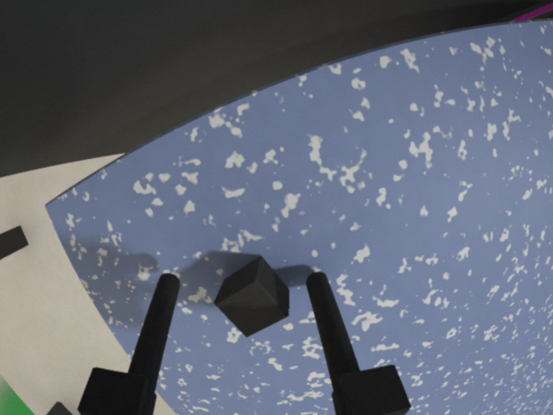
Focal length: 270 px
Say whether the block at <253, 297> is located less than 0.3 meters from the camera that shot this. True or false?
True.
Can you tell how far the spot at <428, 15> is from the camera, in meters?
Around 0.164 meters.
